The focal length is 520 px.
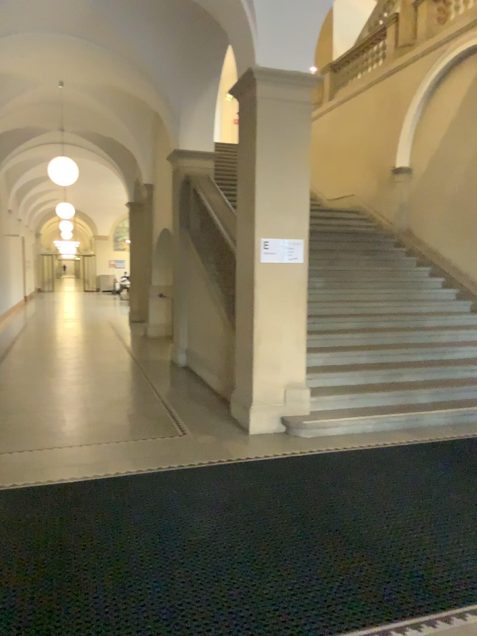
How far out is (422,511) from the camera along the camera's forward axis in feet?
11.0

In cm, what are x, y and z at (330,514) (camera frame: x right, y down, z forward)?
(59, 128, 331)

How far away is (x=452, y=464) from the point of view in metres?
4.19

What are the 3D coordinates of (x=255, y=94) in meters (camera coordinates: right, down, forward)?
(0.16, -1.93, 4.66)

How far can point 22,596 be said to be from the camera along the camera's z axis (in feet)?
8.11

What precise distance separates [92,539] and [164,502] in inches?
23.1

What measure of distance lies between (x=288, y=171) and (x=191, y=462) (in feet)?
8.80

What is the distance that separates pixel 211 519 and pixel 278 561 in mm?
585

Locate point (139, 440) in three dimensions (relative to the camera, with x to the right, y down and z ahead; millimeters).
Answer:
(-859, 1125, 4582)

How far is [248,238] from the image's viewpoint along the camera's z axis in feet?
16.0

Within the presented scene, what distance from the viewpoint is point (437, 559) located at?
2832mm

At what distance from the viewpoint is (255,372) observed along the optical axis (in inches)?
191

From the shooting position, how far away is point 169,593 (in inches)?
98.6

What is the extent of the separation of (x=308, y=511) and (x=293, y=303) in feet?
6.83

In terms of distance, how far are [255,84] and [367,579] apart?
3932 millimetres

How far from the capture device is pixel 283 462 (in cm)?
417

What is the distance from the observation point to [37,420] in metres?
4.85
